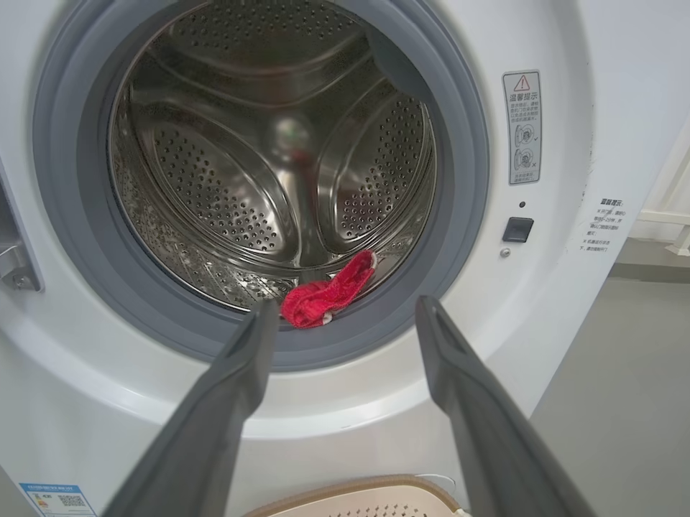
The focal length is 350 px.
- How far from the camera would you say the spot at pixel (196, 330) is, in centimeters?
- 31.9 cm.
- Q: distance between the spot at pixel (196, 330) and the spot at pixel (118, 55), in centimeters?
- 21.7 cm.
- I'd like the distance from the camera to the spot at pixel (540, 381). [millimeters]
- 329 mm.
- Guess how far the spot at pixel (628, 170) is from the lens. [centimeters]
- 23.2 cm.
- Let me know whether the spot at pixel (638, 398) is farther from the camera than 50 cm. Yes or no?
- Yes.
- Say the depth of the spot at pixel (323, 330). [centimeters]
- 34.3 cm.
